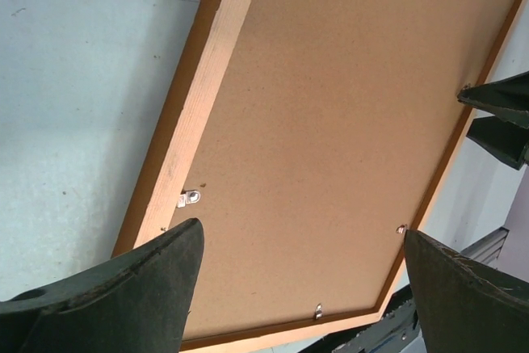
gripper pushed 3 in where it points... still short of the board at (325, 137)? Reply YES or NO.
YES

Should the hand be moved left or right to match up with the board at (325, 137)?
right

